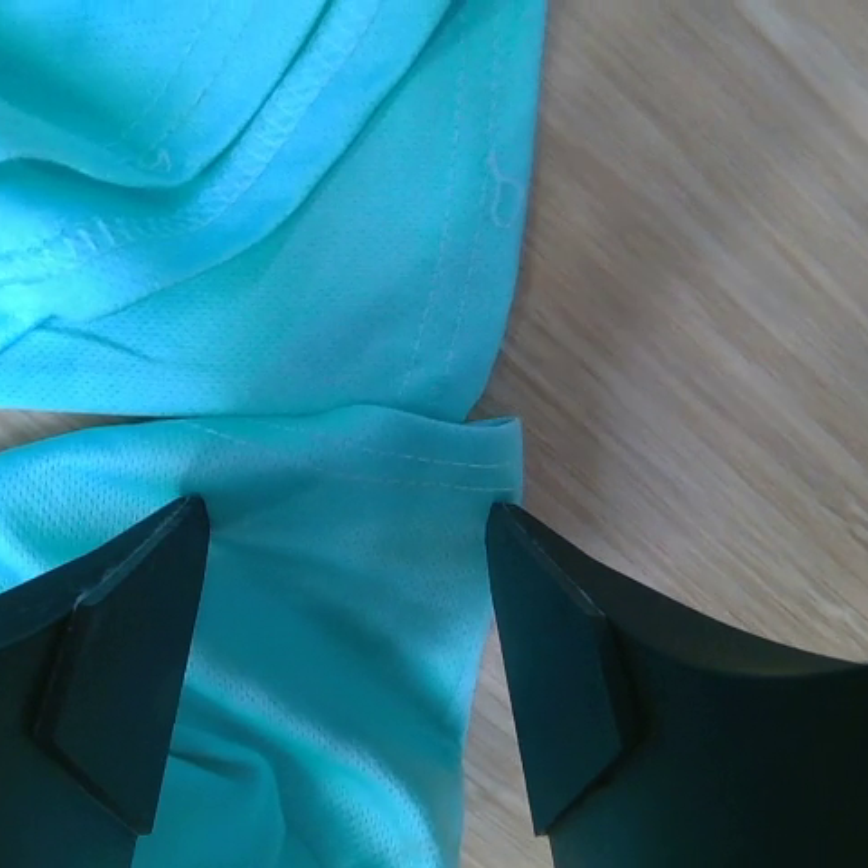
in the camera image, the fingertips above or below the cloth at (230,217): below
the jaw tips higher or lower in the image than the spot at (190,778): higher
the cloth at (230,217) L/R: left
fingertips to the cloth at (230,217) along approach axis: 33 mm
